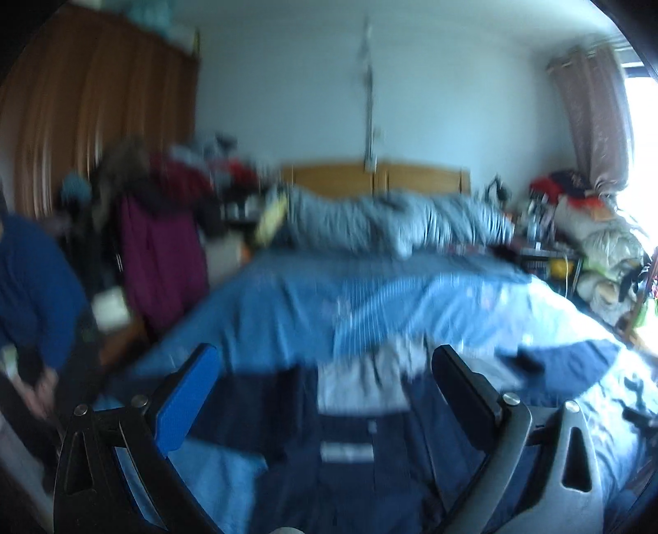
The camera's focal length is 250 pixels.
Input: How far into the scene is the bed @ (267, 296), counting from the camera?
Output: around 0.96 m
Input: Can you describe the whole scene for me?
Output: This is a blurry view of a cluttered bedroom, with clothing spread on a bed with blue covers and black gripper jaws in the foreground. Piles of clothes and other belongings sit on both sides of the bed, and a person in a blue top is partly visible at the left edge. A wooden wardrobe stands on the left, and bright light comes through a curtained window on the right.
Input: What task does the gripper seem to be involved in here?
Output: Handling or folding clothes
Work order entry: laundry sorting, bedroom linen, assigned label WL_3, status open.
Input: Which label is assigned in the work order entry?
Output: The assigned label is WL_3.
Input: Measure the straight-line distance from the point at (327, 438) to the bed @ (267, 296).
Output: around 0.65 m
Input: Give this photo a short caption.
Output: Gripper over clothes in a cluttered bedroom
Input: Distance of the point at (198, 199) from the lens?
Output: around 1.06 m
